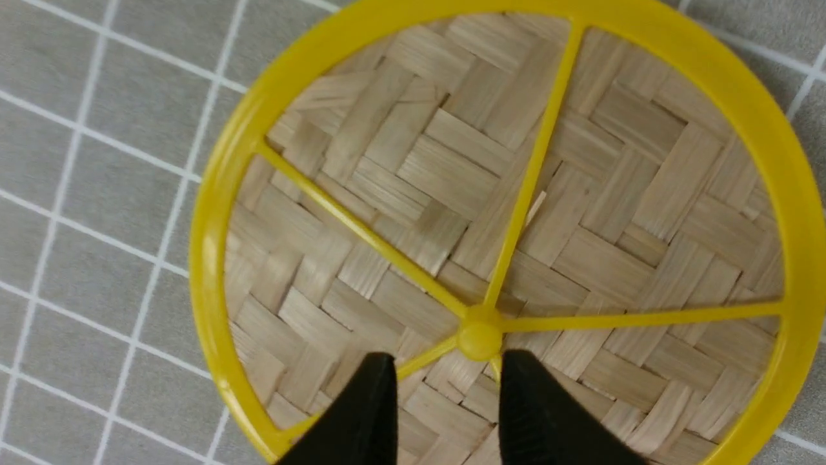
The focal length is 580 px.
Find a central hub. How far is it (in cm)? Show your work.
Location: (480, 333)
Endpoints: (480, 309), (480, 360)
Size in pixels = 360 - 309 = 51 px
Actual size: about 1.7 cm
Depth = focal length * actual size / size in pixels = 580 * 1.7 / 51 = 19.3 cm
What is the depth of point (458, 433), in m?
0.211
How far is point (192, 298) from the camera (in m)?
0.224
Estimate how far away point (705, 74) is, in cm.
18.2
